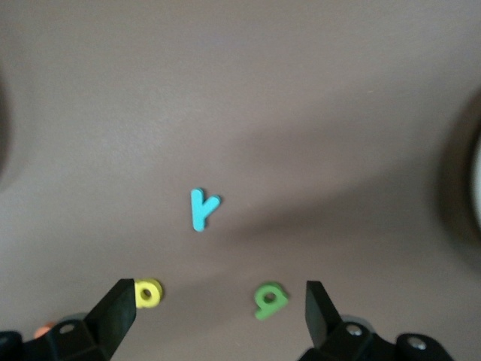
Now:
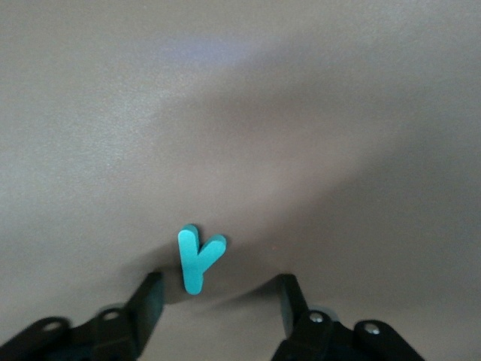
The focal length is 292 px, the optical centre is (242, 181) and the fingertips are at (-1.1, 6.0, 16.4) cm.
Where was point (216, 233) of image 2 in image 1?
[215, 194]
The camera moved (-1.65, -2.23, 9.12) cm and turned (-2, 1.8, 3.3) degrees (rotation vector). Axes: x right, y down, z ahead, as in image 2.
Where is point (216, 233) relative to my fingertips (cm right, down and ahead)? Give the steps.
Match in image 1: (215, 194)
Lens distortion: small
With the camera's turn undone = (215, 194) rotated by (2, -1.8, -3.3) degrees = (206, 186)
Parallax in y = 186 − 233 = -47 px
Pixels from centre = 186 − 181 = 5 px
Depth = (focal length × move down − pixels from centre × move ahead) / parallax = (292 × (-2.23) − 5 × 9.12) / (-47) = (-651.16 − 45.6) / (-47) = -696.76 / (-47) = 14.8 cm
Right of the camera = (x − centre x) × depth / focal length = (216 − 242) × 14.8 / 292 = -1.3 cm
Down from the camera = (y − centre y) × depth / focal length = (233 − 181) × 14.8 / 292 = 2.6 cm
Offset = (right, down, depth) − fingertips = (-1.3, 2.6, 14.8) − (-1.1, 6.0, 16.4) = (-0.2, -3.4, -1.6) cm
If I closed now, would that point be between the fingertips? no
